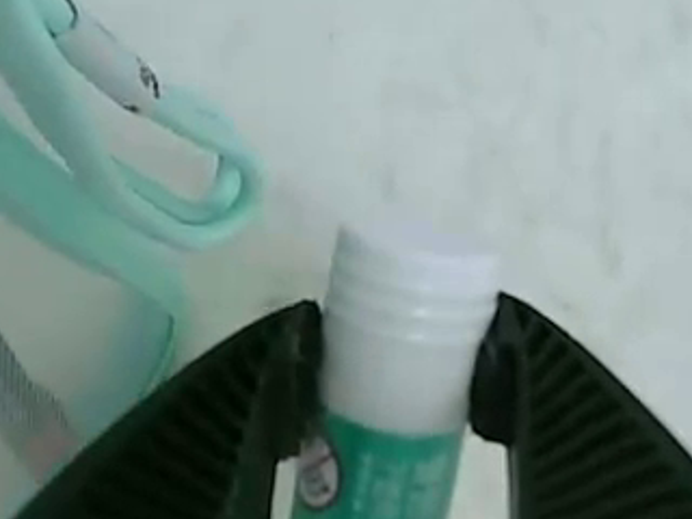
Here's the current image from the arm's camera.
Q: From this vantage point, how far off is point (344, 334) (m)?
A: 0.128
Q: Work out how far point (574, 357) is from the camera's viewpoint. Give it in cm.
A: 11.8
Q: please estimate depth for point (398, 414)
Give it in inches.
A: 4.9
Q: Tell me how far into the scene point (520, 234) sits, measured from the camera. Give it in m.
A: 0.252
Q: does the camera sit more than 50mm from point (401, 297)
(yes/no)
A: Yes
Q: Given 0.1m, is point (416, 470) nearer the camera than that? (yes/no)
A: No
